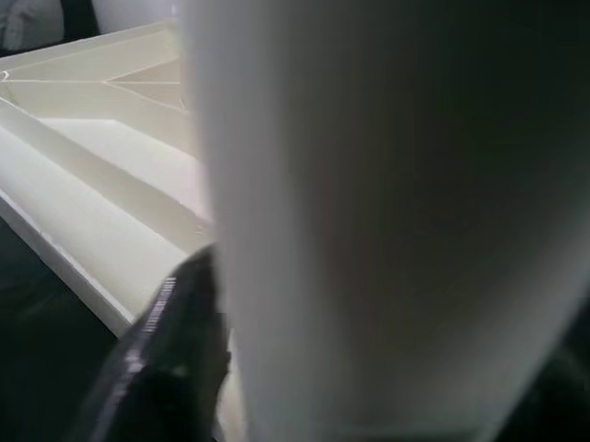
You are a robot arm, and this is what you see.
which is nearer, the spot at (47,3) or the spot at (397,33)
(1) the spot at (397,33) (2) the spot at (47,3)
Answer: 1
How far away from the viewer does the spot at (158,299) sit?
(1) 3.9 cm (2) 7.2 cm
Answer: 2
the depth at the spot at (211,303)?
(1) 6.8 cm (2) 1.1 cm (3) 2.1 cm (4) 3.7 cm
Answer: 1
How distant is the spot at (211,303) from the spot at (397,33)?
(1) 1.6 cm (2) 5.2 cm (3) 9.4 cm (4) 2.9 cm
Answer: 2
